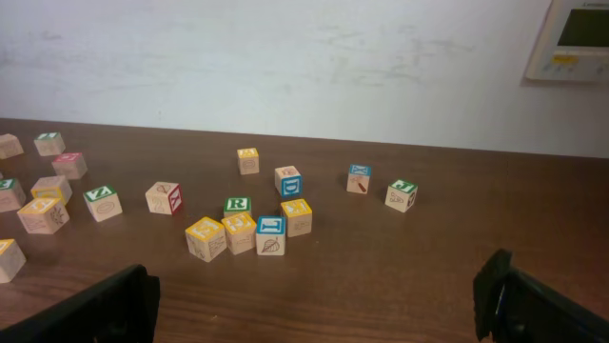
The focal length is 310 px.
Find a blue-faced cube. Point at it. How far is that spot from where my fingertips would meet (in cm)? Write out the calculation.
Where the fingertips would meet: at (301, 284), depth ≈ 9.5 cm
Blue-faced cube: at (271, 224), depth ≈ 34.1 cm
Ahead = object depth − fingertip depth = 34.1 − 9.5 = 24.6 cm
Right of the fingertips ≈ -3.3 cm
Down from the fingertips ≈ 2.4 cm
Straight-line distance = √(ahead² + right² + down²) = √(24.6² + (-3.3)² + 2.4²) = 24.9 cm
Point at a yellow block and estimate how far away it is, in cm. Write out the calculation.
Pixel: (297, 208)
Edges: (283, 210), (307, 205)
Apparent span = √((307 − 283)² + (210 − 205)²) = 25 px
Physical span ≈ 3.0 cm
Depth = focal length × physical span / apparent span = 310 × 3.0 / 25 = 37.2 cm
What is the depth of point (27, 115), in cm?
67.8
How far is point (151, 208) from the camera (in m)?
0.402
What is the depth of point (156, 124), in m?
0.660
